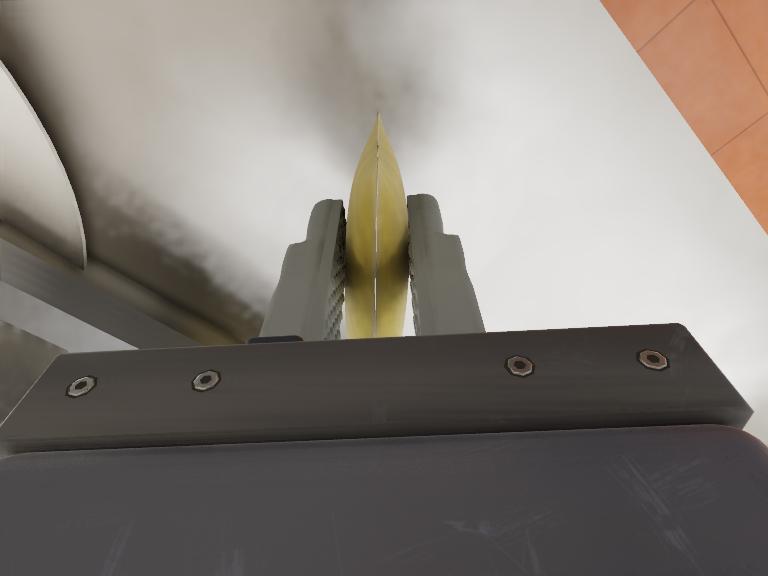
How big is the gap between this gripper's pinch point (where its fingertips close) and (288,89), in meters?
0.063

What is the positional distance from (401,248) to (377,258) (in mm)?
15

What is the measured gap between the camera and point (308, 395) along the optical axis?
0.069 meters

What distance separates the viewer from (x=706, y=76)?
41.33 inches

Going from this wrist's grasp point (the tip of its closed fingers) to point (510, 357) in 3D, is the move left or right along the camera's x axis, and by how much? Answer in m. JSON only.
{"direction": "right", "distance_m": 0.023}

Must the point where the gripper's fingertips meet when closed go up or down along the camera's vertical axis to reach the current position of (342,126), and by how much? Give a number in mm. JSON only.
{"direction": "up", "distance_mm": 41}

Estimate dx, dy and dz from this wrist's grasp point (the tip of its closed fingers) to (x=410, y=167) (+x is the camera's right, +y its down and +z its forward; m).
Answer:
(0.014, -0.027, 0.028)

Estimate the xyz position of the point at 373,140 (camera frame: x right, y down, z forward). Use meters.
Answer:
(-0.003, -0.044, 0.135)

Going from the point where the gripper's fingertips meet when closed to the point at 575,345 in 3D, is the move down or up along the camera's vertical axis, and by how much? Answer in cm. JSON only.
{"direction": "down", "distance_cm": 3.3}

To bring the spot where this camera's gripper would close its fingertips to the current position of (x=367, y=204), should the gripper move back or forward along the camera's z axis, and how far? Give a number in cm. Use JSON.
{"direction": "back", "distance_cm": 4.6}

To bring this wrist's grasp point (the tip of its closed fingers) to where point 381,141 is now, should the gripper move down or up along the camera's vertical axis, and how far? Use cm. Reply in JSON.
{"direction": "up", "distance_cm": 2.0}

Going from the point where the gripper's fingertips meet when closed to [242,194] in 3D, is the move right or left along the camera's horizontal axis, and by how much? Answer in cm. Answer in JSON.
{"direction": "left", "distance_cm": 5.9}

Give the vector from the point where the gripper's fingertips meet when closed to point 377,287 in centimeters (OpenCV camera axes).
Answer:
(0.1, 2.4, -3.6)

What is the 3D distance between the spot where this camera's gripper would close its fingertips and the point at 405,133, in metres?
0.045

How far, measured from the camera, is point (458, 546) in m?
0.050

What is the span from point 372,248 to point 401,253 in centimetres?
1.6

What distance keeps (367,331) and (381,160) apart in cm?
5.1

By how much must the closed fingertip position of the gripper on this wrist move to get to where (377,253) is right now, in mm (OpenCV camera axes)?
(1, 15, -44)

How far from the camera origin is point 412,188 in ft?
0.643

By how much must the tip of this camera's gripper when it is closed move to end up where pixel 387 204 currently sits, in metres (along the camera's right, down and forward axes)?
(0.004, 0.002, -0.046)
